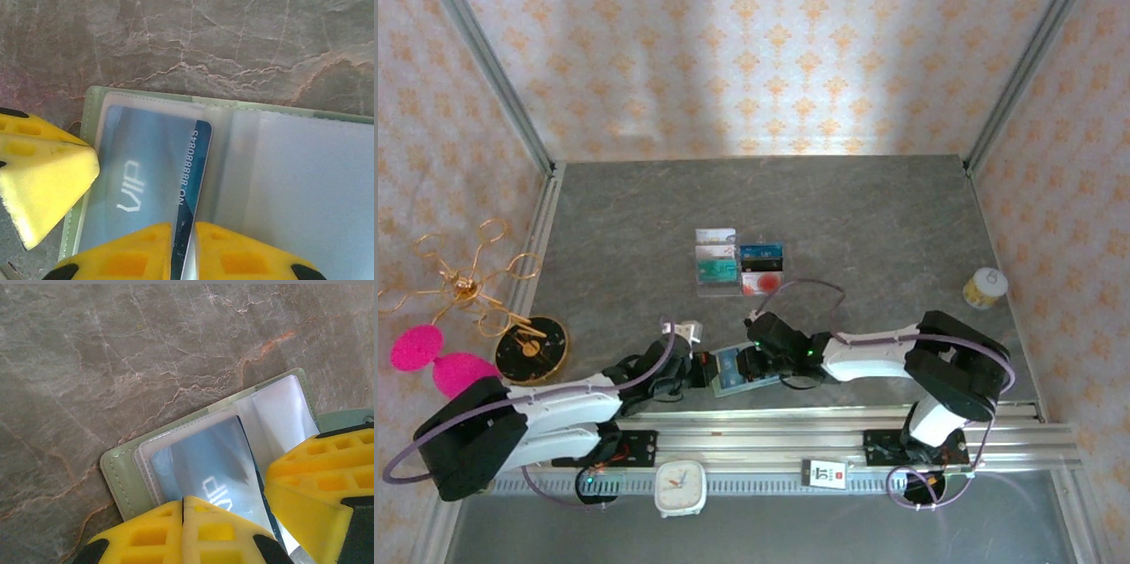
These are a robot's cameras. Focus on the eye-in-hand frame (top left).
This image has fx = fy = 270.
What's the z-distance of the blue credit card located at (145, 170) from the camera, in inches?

approximately 4.5 in

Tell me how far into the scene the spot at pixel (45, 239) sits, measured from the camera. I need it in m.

approximately 0.154 m

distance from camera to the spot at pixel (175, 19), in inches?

approximately 4.4 in

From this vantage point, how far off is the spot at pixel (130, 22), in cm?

approximately 12.4 cm

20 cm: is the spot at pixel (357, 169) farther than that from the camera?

no

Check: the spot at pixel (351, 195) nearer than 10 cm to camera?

yes

